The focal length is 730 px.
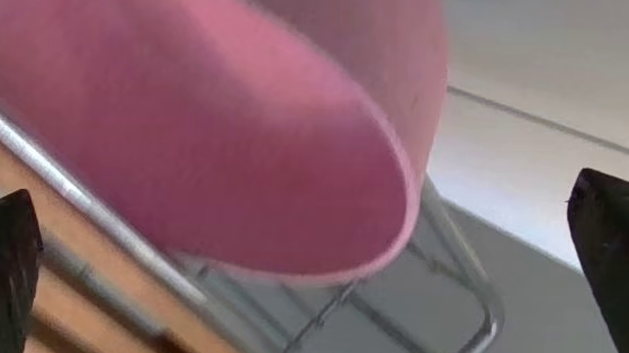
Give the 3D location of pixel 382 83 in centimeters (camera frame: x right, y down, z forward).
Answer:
(1.1, -1.6, 13.3)

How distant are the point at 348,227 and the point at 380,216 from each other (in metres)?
0.015

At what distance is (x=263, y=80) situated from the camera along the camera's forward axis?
0.692 feet

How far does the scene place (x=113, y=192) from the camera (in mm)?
204

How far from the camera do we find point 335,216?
0.634 ft

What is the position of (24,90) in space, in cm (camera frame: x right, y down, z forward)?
(-7.5, -2.2, 18.3)

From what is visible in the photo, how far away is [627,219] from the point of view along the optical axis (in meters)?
0.125

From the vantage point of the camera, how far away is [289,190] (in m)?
0.206

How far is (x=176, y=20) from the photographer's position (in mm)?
206

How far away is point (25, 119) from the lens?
18.7 cm

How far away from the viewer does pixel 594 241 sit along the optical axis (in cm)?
13.5

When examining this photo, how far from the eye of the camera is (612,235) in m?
0.128

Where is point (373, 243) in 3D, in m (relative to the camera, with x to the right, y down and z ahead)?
(0.013, 0.016, 0.178)
